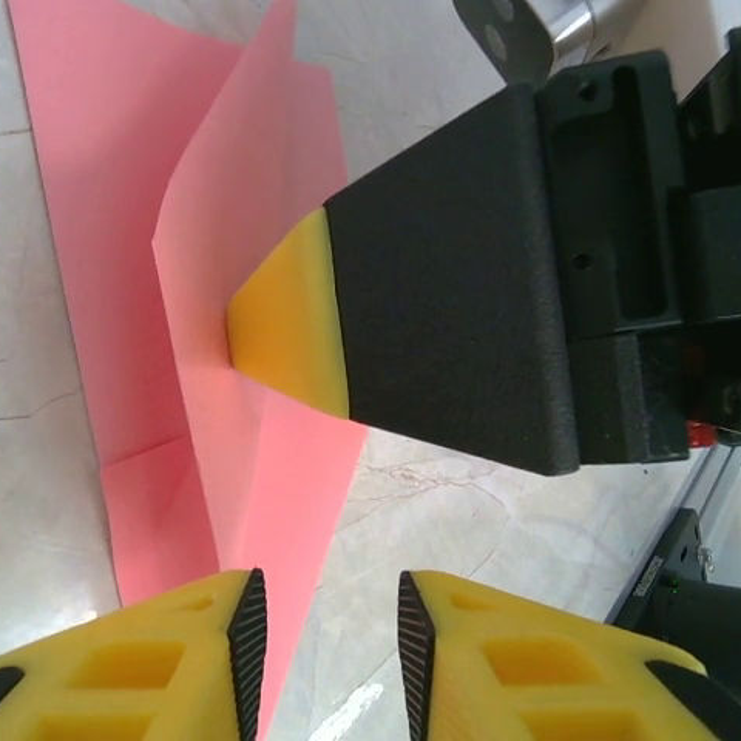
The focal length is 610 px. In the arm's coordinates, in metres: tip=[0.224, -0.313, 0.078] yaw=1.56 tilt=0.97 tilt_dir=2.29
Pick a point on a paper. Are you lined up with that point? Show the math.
Paper: pixel (186, 145)
Where the gripper would land if lowered vertically: (128, 556)
Error right in the image: about 0.010 m
Error up in the image: about 0.098 m
Image right, in the arm's axes = (cos(yaw), sin(yaw)) = (cos(1.56), sin(1.56)) = (0.011, 1.000)
Image up, in the arm's axes = (-sin(yaw), cos(yaw)) = (-1.000, 0.011)
Move = error right * image right + error up * image up = 0.010 * (0.011, 1.000) + 0.098 * (-1.000, 0.011) = (-0.098, 0.011) m
Goal = tip + move = (0.224, -0.313) + (-0.098, 0.011) = (0.126, -0.302) m
Length of the move = sqrt((-0.098)^2 + 0.011^2) = 0.099 m
Lined up (within 0.02 m)? 0.099 >= 0.02, so no
